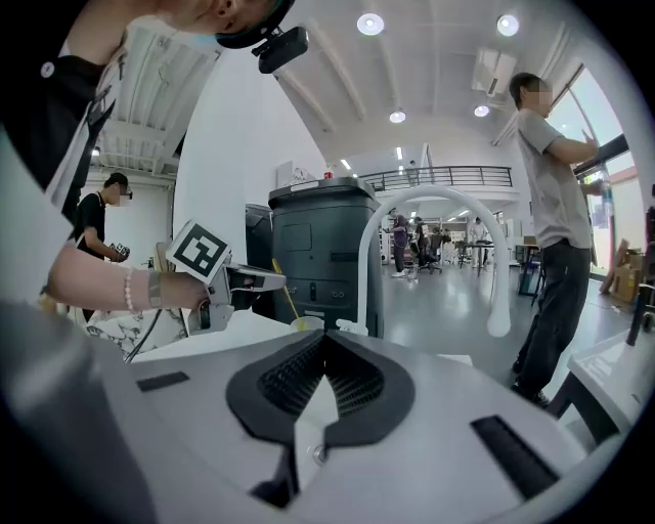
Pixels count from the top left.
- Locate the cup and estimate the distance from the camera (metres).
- [302, 325], 0.3 m
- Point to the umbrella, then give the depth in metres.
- not in frame
